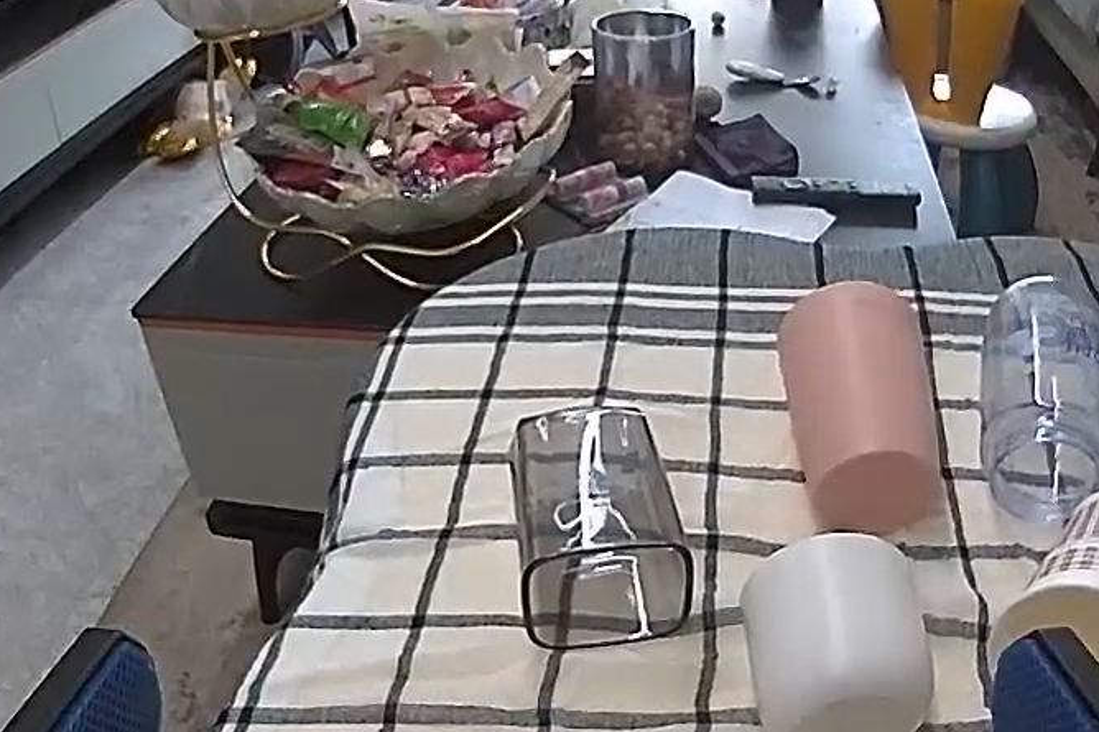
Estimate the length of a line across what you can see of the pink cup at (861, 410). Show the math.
Real span ≈ 6.6 cm
Opposite edges: (790, 422), (931, 399)
Span in pixels = √((931 − 790)² + (422 − 399)²) = 143 px
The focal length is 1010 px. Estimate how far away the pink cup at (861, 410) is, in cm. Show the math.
Distance from the camera = focal length × real span ÷ span in pixels = 1010 × 6.6 ÷ 143 = 46.6 cm
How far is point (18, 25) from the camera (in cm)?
189.0
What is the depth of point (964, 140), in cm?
145.2
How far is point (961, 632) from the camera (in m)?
0.39
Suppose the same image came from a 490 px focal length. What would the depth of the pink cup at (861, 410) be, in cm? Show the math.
Distance from the camera = focal length × real span ÷ span in pixels = 490 × 6.6 ÷ 143 = 22.6 cm
